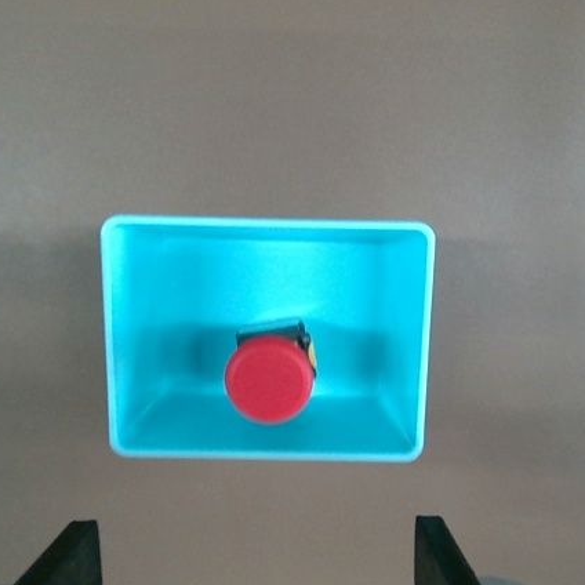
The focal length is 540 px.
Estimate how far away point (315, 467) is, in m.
0.32
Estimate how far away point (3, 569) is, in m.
0.33
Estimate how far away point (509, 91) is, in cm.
28.5
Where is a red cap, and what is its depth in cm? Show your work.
Position in the image: (269, 381)
Edge pixels: (238, 348), (300, 410)
Apparent size = sqrt((300 - 238)**2 + (410 - 348)**2) = 88 px
Real size ~ 3.8 cm
Depth = focal length * real size / apparent size = 540 * 3.8 / 88 = 23.3 cm
